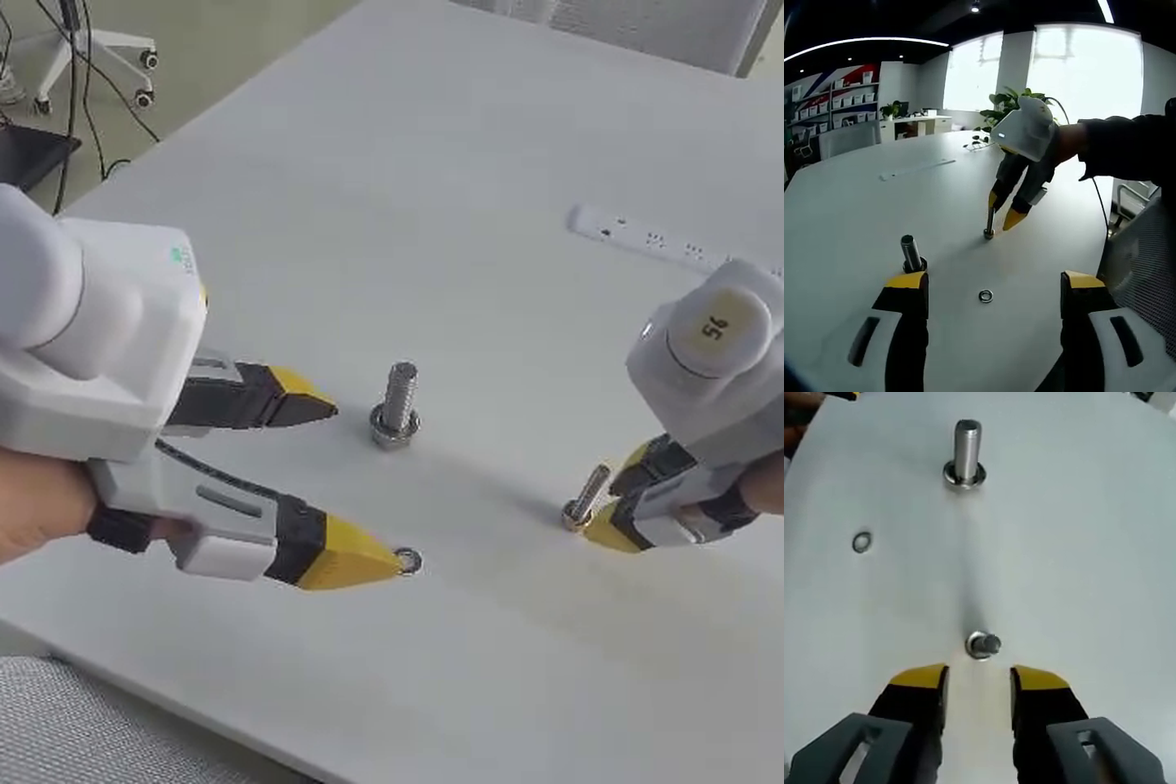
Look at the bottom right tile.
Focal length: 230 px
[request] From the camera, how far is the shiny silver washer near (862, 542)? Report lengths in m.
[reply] 0.163 metres
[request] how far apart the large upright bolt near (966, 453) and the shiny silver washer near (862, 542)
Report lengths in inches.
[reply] 4.3 inches
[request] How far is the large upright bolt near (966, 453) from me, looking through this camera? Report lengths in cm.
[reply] 14.3 centimetres
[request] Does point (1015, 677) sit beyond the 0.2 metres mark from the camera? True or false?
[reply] False
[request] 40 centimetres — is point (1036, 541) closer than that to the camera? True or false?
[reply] True
